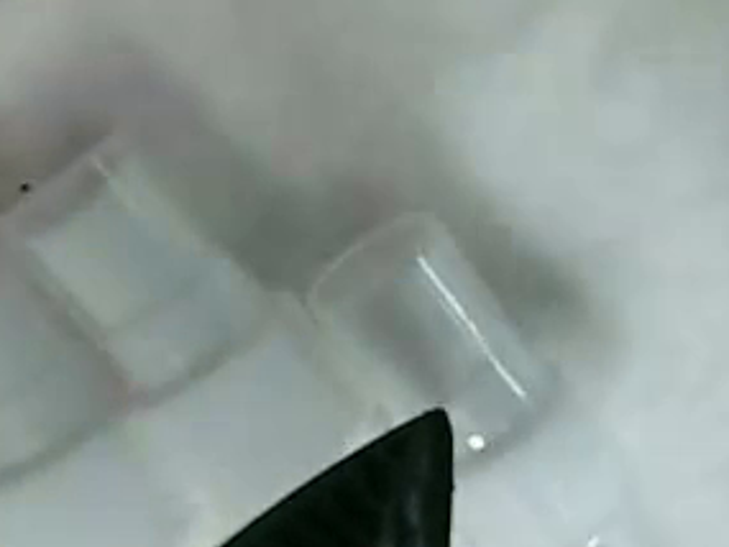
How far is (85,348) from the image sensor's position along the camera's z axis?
0.156m

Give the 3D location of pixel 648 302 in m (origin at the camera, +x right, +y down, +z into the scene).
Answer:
(0.038, 0.004, 0.150)

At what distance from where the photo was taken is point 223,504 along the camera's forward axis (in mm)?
162

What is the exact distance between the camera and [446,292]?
0.498ft

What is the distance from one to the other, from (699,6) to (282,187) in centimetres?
5.6

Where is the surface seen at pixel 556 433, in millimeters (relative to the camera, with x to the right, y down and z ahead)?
(26, 22, 157)

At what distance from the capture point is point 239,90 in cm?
14.5

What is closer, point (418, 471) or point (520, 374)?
point (418, 471)

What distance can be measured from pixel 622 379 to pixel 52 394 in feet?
0.247

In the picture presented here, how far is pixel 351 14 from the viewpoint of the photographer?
14.2 cm

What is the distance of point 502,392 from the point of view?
0.511 ft

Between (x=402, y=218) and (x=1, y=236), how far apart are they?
0.161 feet

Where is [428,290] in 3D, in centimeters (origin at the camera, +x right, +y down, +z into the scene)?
(0.8, 0.2, 15.2)

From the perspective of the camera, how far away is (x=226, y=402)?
157 mm

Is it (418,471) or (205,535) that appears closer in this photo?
(418,471)

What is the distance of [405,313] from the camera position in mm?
153

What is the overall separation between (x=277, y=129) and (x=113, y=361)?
1.48 inches

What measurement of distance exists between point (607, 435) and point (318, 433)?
0.040 m

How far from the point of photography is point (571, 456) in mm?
159

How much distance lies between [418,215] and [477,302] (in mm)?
14
